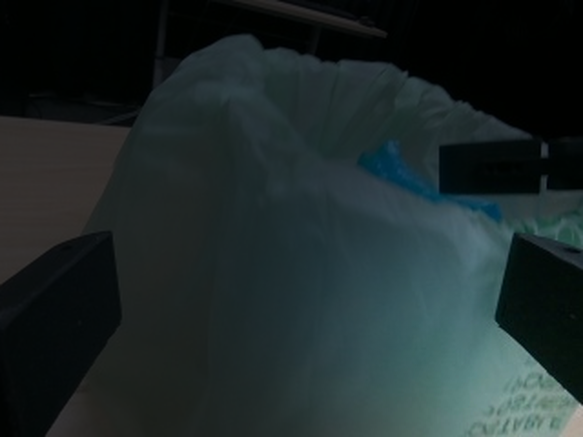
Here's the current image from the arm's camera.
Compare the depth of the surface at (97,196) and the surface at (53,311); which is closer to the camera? The surface at (53,311)
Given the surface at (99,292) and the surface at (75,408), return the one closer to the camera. The surface at (99,292)
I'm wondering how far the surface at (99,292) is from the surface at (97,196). 285 mm
